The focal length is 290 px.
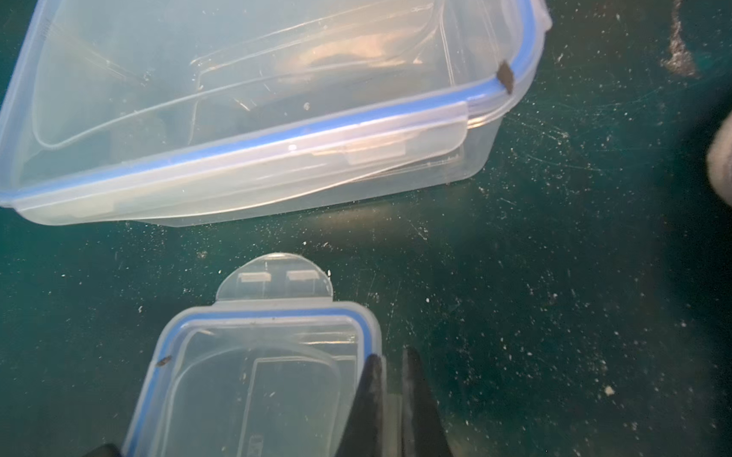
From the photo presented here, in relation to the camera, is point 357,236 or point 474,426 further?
point 357,236

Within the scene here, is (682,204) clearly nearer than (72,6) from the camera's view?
Yes

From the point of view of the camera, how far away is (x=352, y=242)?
0.570 feet

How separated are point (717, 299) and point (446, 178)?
12.7cm

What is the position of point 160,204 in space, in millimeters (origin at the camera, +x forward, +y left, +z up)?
(124, 85, 10)

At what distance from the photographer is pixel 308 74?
20.8 cm

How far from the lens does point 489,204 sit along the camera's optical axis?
15.4 cm

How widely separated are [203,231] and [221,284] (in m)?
0.04

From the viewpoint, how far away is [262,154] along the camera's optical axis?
0.326ft

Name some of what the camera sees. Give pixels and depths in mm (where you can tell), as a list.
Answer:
- small lunch box (244, 402)
- blue-trimmed lid (280, 140): 97 mm
- large lunch box (244, 101)

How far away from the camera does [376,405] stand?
0.244ft

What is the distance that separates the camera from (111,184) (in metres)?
0.12

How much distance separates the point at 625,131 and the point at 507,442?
0.509 feet

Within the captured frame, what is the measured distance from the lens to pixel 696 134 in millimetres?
131

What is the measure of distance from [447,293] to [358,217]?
0.215 ft

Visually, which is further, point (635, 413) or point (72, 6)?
point (72, 6)

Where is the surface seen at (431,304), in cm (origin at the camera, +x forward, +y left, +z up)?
(15.3, -3.5, -3.7)

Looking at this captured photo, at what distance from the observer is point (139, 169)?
0.11 m
